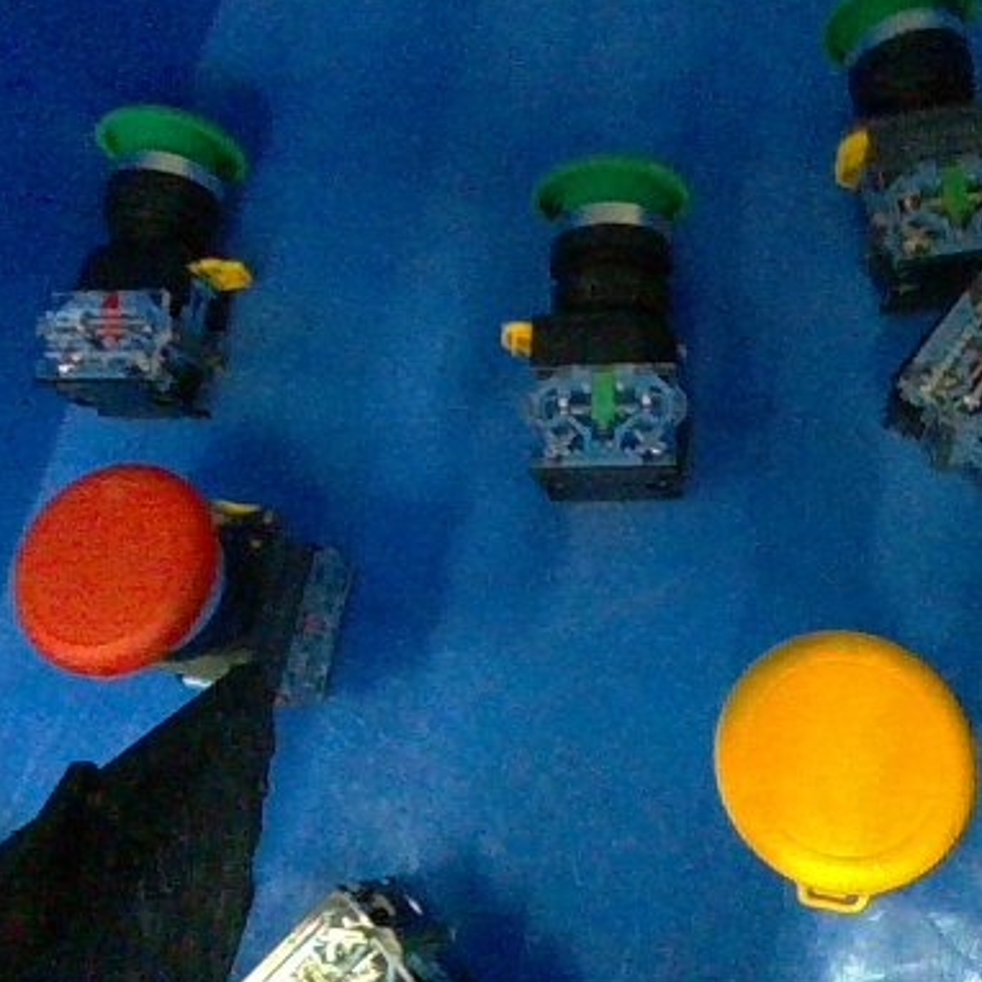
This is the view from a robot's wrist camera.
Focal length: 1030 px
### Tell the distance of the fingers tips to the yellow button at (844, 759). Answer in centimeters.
5.2

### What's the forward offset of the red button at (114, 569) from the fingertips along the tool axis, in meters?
0.064

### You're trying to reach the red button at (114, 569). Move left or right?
left

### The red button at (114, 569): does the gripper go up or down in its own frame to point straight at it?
down

